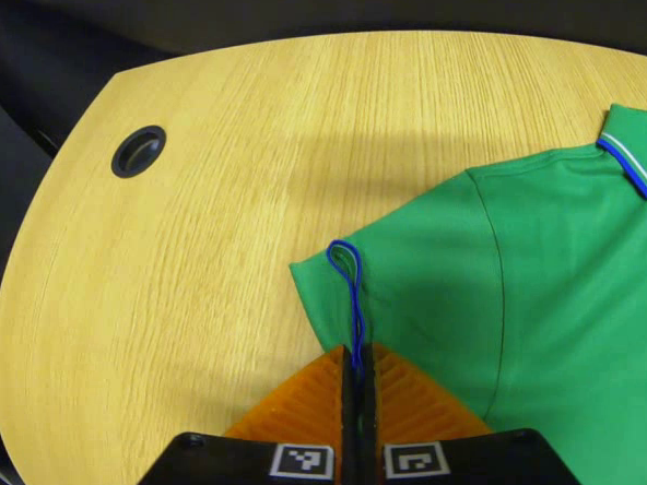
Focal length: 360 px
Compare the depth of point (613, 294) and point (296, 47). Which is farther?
Point (296, 47).
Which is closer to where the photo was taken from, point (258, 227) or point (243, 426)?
Point (243, 426).
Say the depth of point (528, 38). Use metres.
Approx. 0.21 metres.
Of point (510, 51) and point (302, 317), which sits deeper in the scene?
Point (510, 51).
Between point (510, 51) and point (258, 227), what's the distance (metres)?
Approx. 0.24 metres.
